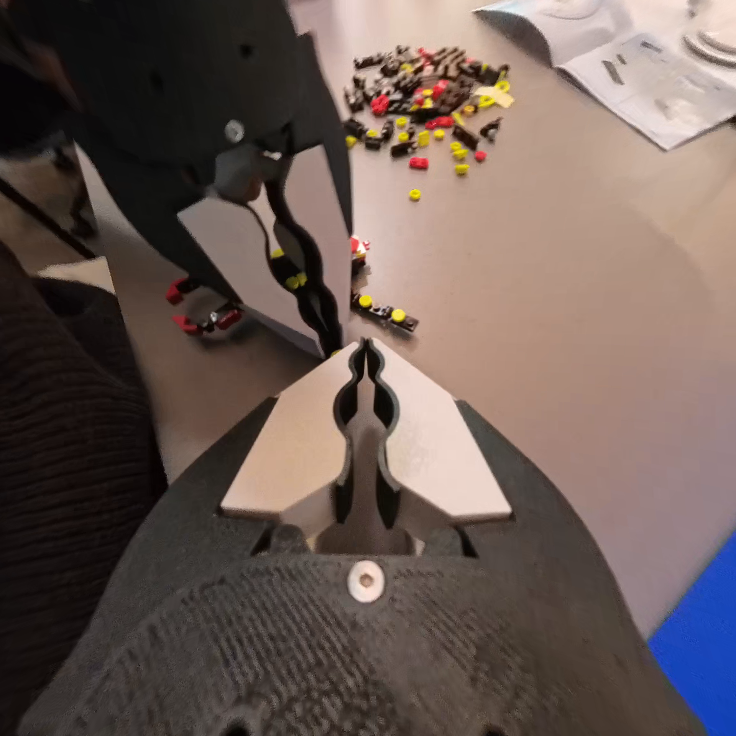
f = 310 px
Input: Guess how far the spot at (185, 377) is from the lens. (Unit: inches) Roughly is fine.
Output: Estimated at 7 in.
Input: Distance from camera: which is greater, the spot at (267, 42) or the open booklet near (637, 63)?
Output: The open booklet near (637, 63).
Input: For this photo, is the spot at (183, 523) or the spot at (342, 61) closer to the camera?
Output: The spot at (183, 523) sits closer.
